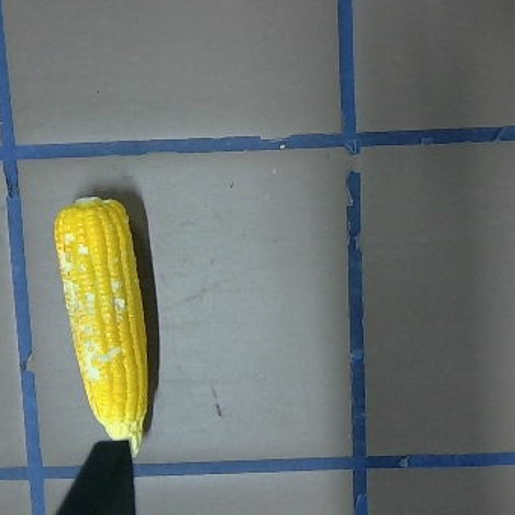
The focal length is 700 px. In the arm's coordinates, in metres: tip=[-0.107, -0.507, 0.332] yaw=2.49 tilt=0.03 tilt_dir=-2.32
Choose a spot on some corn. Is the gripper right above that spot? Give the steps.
Corn: at (100, 323)
Spot straight below the gripper: (307, 244)
Offset right in the picture ~ -0.136 m
Offset up in the picture ~ -0.044 m
Picture right, in the arm's axes = (cos(yaw), sin(yaw)) = (cos(2.49), sin(2.49)) = (-0.795, 0.606)
Picture up, in the arm's axes = (-sin(yaw), cos(yaw)) = (-0.606, -0.795)
Move = offset right * picture right + offset up * picture up = -0.136 * (-0.795, 0.606) + (-0.044) * (-0.606, -0.795) = (0.135, -0.047) m
Target = tip + move = (-0.107, -0.507) + (0.135, -0.047) = (0.028, -0.554) m
Distance to move = sqrt(0.135**2 + (-0.047)**2) = 0.143 m
Lined up (within 0.02 m)? 0.143 >= 0.02, so no
